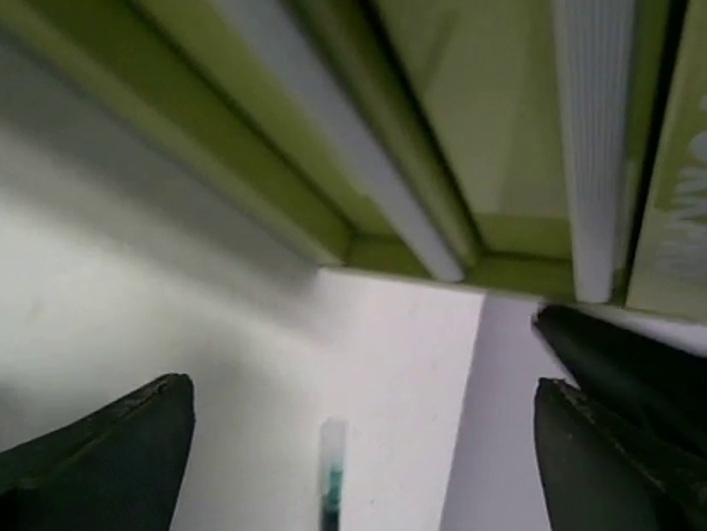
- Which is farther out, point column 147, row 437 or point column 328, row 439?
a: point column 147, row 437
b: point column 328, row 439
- b
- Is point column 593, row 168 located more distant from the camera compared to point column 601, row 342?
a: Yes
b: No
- b
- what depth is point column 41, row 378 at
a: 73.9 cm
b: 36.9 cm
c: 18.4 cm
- c
